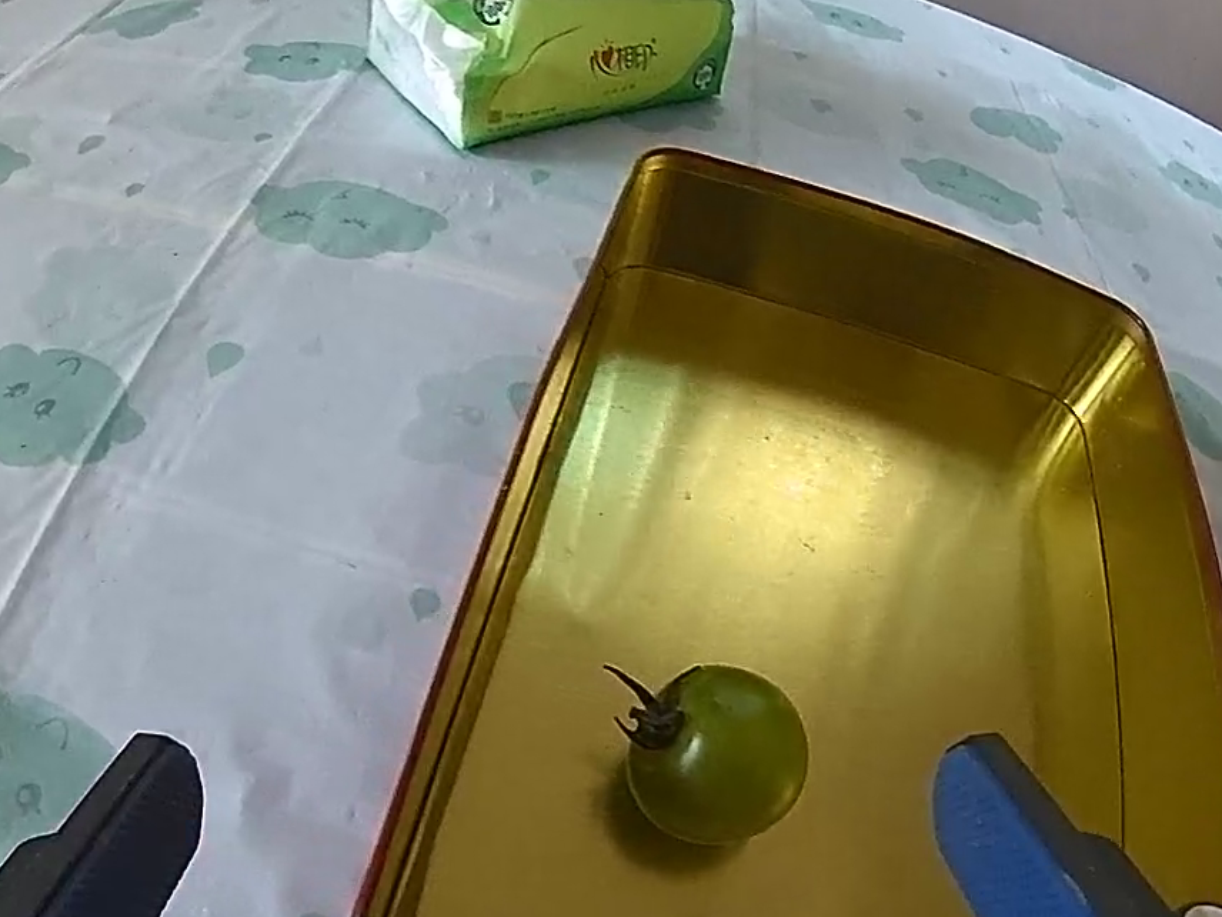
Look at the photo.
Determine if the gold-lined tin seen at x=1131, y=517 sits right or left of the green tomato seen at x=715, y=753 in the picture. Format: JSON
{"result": "right"}
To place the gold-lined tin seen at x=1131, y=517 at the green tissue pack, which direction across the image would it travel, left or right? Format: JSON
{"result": "left"}
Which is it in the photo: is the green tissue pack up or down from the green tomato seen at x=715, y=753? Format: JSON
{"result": "up"}
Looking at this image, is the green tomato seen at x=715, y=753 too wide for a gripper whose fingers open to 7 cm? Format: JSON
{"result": false}
